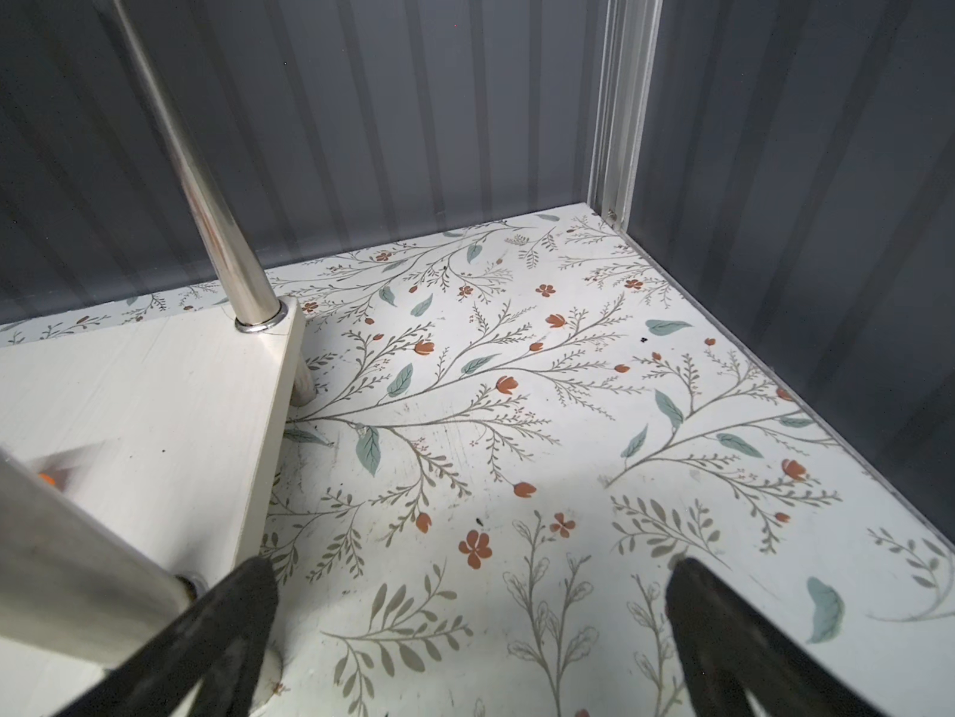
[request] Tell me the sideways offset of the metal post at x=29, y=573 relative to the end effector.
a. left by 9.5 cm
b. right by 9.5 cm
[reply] a
